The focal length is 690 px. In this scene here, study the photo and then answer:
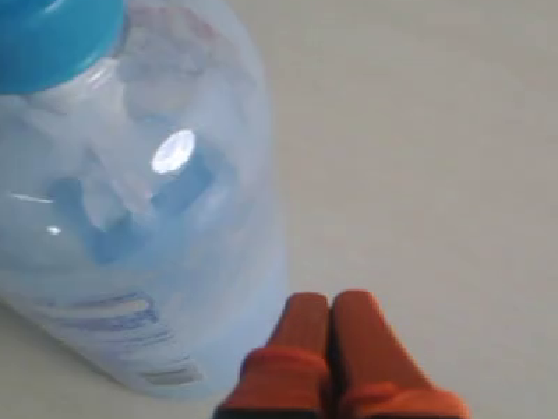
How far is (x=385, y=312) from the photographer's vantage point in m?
0.31

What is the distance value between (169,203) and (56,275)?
27 millimetres

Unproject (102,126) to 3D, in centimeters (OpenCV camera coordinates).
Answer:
(-3.4, -1.6, 13.3)

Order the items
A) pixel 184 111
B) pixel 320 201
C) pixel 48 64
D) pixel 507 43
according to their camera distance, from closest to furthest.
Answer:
pixel 48 64 → pixel 184 111 → pixel 320 201 → pixel 507 43

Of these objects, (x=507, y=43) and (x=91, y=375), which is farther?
(x=507, y=43)

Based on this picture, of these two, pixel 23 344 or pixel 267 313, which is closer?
pixel 267 313

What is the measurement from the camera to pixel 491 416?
0.29 metres

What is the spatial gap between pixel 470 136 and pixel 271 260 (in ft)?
0.54

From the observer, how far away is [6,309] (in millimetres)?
315

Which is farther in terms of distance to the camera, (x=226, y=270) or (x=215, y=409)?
(x=215, y=409)

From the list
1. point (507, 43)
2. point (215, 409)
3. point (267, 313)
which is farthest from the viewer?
point (507, 43)

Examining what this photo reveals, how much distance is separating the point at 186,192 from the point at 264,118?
28 mm

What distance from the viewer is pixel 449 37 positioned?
14.34 inches

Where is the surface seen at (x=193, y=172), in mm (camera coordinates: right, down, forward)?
(-18, -8, 145)

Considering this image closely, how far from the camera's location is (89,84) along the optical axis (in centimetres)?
13.0

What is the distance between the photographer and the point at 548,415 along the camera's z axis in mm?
287

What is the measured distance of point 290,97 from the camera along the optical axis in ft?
1.15

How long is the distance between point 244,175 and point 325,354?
0.07 m

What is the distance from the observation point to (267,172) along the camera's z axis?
174 mm

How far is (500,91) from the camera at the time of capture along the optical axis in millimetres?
350

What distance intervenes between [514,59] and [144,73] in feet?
0.90

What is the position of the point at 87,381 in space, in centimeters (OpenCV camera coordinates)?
(-7.9, 7.1, 30.0)

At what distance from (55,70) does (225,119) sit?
38 millimetres
